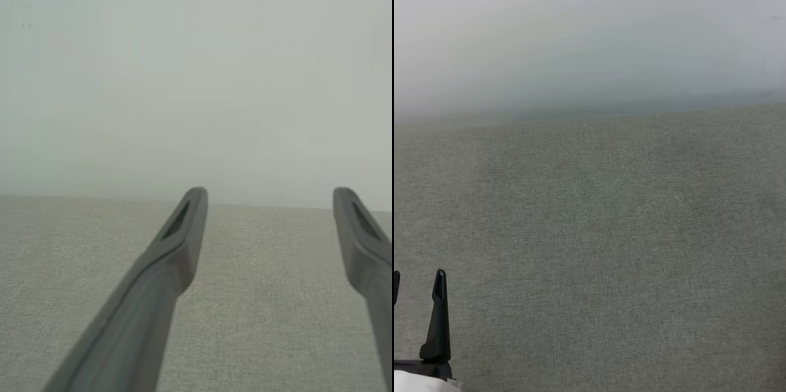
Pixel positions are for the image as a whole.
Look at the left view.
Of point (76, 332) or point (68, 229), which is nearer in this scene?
point (76, 332)

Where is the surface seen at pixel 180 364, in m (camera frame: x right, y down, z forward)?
(-0.011, 0.131, 0.262)

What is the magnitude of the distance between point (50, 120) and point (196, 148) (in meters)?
0.293

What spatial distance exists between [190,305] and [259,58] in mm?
447

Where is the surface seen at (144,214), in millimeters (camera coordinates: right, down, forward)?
(-70, 26, 484)

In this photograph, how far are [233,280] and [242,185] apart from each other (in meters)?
0.356

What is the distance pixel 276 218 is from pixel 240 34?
33.8cm

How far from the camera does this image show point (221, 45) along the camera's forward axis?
22.26 inches

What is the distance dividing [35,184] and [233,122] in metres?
0.453

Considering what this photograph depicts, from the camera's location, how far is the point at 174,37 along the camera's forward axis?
0.579 metres

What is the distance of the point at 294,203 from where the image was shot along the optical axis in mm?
665

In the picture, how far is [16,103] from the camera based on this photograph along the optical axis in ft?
2.288

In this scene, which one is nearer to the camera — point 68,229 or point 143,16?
point 68,229

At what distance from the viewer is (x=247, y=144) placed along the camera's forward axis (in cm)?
63.2

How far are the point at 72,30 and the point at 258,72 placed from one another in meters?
0.343

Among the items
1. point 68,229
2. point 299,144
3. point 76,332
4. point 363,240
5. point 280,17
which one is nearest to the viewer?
point 363,240

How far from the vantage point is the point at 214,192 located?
2.253ft

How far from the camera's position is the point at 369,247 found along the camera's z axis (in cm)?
7.7

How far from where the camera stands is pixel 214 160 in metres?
0.659

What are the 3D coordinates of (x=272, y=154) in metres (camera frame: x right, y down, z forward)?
(0.154, -0.083, 0.630)

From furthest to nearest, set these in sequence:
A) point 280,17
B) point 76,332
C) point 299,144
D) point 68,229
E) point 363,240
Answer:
1. point 299,144
2. point 280,17
3. point 68,229
4. point 76,332
5. point 363,240

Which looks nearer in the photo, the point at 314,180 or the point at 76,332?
the point at 76,332

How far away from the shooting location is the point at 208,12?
54.8 centimetres
